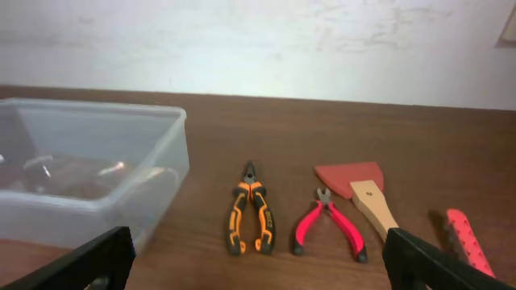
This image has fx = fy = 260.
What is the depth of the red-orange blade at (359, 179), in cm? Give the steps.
Physical span ~ 8.1 cm
Edges: (325, 182), (382, 178)
Apparent span = sqrt((382 - 325)**2 + (182 - 178)**2) = 57 px
Depth = focal length * physical span / apparent span = 260 * 8.1 / 57 = 36.9 cm
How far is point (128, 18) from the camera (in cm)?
60.6
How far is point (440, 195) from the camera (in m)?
0.352
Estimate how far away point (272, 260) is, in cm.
28.0
